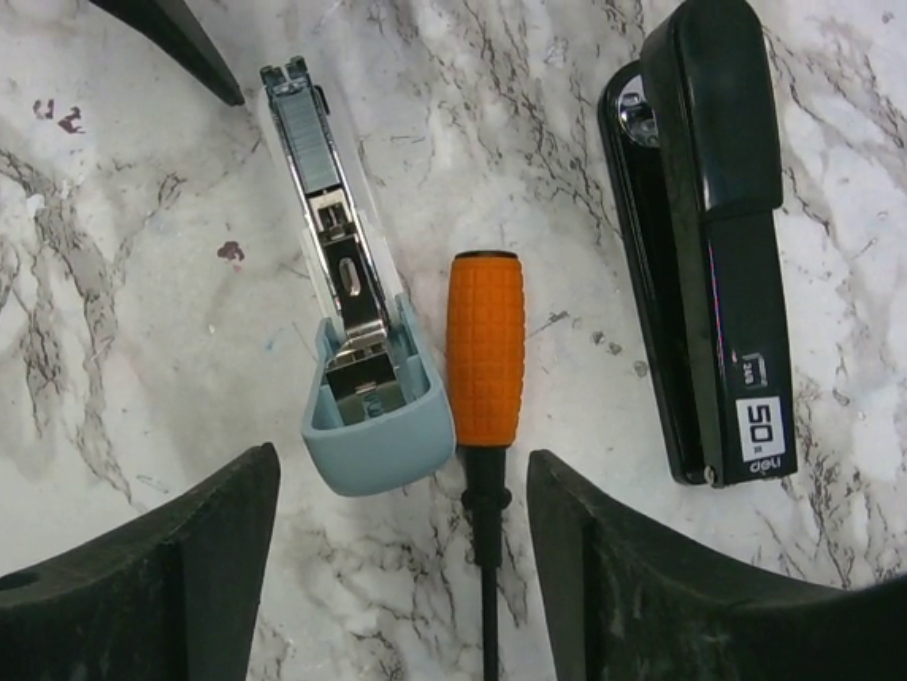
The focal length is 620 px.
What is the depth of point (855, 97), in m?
0.228
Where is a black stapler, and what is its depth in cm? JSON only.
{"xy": [688, 123], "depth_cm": 17.4}
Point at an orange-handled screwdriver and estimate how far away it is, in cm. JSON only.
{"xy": [487, 281], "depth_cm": 19.9}
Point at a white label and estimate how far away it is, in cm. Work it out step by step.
Location: (761, 432)
Opposite edges: (757, 399), (764, 457)
Apparent size = sqrt((764 - 757)^2 + (457 - 399)^2) = 58 px
True size ≈ 1.8 cm
Distance = focal length * true size / apparent size = 620 * 1.8 / 58 = 19.2 cm
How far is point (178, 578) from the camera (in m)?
0.084
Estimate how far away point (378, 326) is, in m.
0.179
